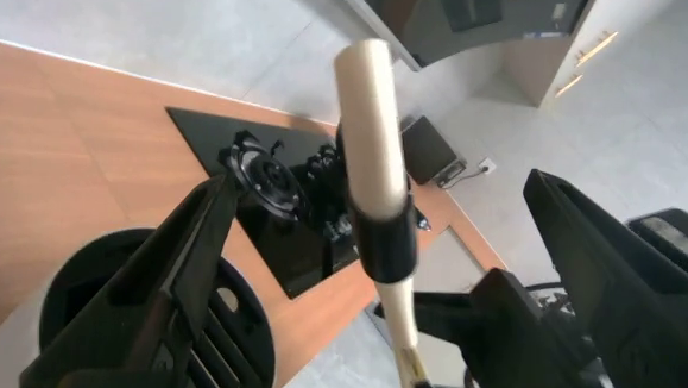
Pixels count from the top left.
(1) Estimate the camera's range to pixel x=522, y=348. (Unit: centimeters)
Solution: Maybe 19.4cm.
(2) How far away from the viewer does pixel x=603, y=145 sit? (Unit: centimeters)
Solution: About 160.1cm.
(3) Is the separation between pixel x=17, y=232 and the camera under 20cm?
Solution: no
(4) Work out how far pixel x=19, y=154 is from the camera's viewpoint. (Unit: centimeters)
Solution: That's 39.5cm.
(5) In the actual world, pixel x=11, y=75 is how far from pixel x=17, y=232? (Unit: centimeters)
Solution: Looks like 20.8cm.
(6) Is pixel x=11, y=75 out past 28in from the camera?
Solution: no
